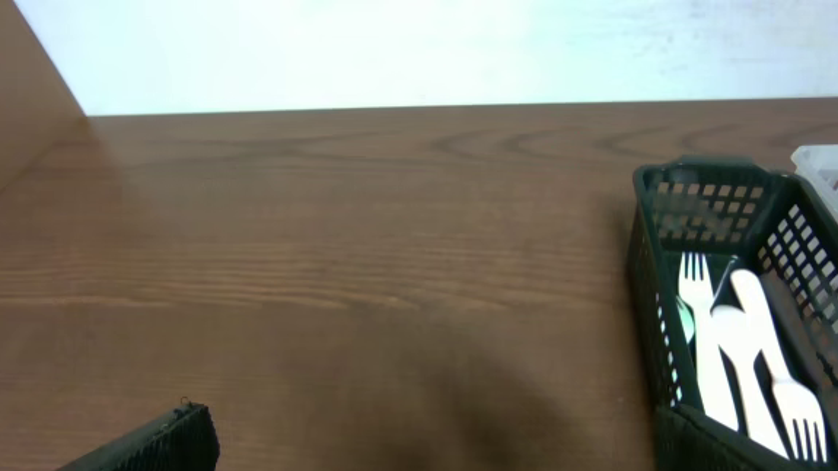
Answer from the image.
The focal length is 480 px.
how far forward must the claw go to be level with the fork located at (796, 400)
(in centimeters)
17.4 centimeters
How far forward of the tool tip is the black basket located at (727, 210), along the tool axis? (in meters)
0.299 meters
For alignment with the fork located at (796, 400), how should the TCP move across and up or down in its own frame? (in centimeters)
Right: 24.9 centimeters / down: 15.1 centimeters
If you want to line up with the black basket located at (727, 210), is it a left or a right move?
Right
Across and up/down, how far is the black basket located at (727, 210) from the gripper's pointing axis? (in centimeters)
Right: 24.8 centimeters / down: 6.1 centimeters
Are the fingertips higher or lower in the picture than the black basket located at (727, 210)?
Lower
